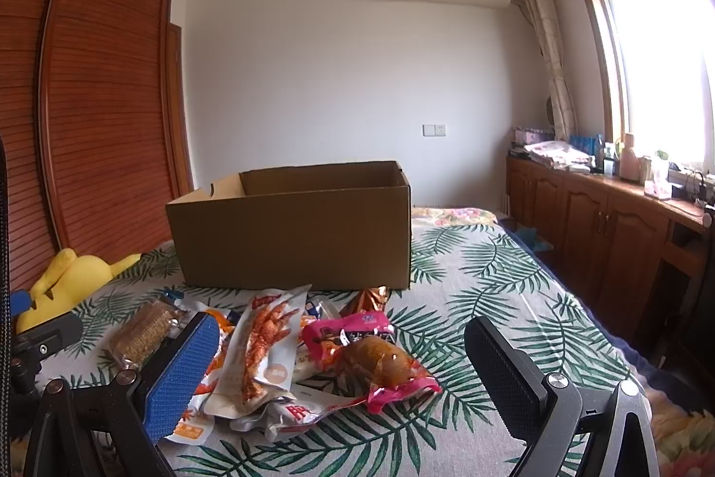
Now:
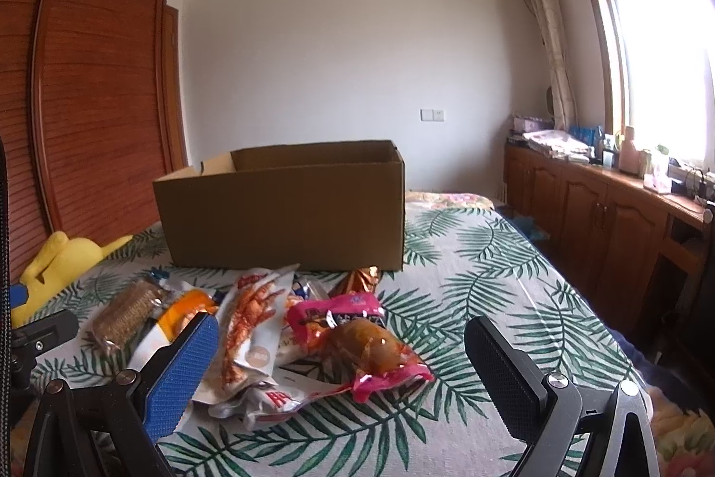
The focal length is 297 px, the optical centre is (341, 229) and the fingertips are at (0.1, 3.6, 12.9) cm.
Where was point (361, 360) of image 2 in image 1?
[374, 375]
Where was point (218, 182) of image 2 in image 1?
[229, 206]
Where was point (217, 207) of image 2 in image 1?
[229, 230]
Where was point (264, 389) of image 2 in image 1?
[284, 403]
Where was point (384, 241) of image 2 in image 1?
[392, 262]
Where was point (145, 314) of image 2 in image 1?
[162, 333]
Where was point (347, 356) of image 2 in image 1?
[360, 371]
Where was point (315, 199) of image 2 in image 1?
[325, 223]
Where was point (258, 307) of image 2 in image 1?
[274, 327]
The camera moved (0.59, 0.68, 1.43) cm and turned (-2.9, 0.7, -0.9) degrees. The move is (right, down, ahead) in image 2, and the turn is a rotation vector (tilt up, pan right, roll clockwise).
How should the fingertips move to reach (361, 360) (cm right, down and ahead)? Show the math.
In image 1: (374, 375)
Lens distortion: small
With the camera's turn undone = (374, 375) rotated by (2.9, -0.7, 0.9) degrees = (367, 357)
Shift in x = 367 - 361 = 6 px, too small to triangulate
Estimated depth: about 17.4 cm
Right of the camera: about 1.3 cm
Down from the camera: about 8.3 cm
From the fingertips = (right, down, depth) - fingertips = (1.3, 8.3, 17.4) - (0.1, 3.6, 12.9) = (1.2, 4.7, 4.5) cm
Between the fingers? no
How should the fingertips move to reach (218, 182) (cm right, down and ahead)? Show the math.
In image 1: (229, 206)
Lens distortion: small
With the camera's turn undone = (229, 206) rotated by (2.9, -0.7, 0.9) degrees = (225, 189)
Shift in x = 225 - 218 = 7 px, too small to triangulate
Estimated depth: about 30.0 cm
Right of the camera: about -13.3 cm
Down from the camera: about -5.1 cm
From the fingertips = (right, down, depth) - fingertips = (-13.3, -5.1, 30.0) - (0.1, 3.6, 12.9) = (-13.4, -8.7, 17.1) cm
Between the fingers? no
